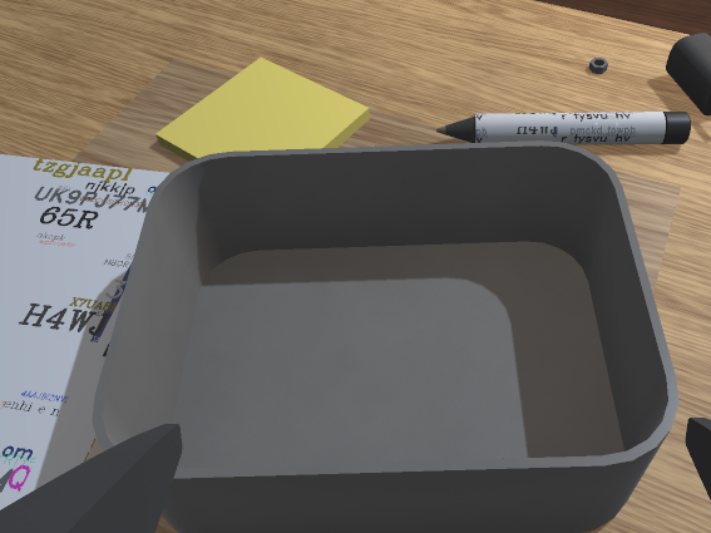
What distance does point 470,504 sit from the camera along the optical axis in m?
0.237

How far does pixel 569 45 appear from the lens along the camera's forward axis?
1.466ft

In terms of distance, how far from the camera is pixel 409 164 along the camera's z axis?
0.309 m

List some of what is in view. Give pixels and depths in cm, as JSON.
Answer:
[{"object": "nut", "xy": [598, 65], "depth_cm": 42.4}, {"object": "bin", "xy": [391, 344], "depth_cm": 31.7}, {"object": "charger", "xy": [709, 77], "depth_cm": 38.0}, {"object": "tile", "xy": [263, 116], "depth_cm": 41.5}, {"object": "marker", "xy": [574, 128], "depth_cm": 37.7}]

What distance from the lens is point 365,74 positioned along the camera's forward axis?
445 mm

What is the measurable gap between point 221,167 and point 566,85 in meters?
0.226

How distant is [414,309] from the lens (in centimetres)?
32.8

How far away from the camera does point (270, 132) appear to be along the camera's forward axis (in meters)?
0.405

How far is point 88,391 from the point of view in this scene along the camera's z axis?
0.302m

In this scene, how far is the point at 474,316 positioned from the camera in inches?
12.69

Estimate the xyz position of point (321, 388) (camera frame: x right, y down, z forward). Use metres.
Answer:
(-0.014, 0.053, 0.307)

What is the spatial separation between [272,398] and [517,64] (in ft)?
0.867

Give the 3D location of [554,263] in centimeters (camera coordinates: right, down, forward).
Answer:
(9.7, -0.1, 33.7)
